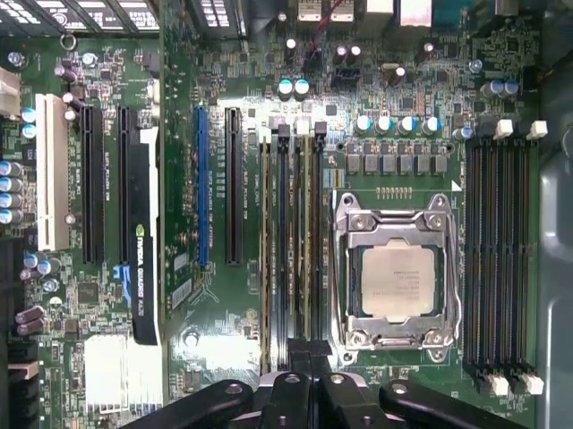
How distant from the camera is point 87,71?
0.673 ft

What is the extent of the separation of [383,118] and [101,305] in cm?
19.8

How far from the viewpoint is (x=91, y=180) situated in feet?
0.65

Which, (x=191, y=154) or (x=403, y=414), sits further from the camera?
(x=191, y=154)

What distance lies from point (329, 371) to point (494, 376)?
137mm

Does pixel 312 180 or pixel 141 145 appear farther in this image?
pixel 312 180

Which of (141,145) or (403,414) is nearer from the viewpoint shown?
(403,414)

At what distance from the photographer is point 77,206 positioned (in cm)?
20.6

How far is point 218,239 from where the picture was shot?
0.689 ft

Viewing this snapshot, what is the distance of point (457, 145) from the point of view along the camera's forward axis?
21.3 centimetres

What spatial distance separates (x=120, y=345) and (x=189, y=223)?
8.7 cm

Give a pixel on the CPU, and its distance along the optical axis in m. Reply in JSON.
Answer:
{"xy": [398, 281], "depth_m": 0.206}

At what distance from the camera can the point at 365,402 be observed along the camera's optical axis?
0.310ft

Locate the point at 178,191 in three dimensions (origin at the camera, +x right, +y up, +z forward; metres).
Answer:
(-0.047, 0.012, 0.157)

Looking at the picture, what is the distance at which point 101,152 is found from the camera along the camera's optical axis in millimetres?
205

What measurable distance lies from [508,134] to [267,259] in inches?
6.08

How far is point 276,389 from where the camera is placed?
10.4 cm

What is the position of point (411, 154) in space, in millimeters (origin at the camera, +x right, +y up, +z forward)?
(76, 39, 212)
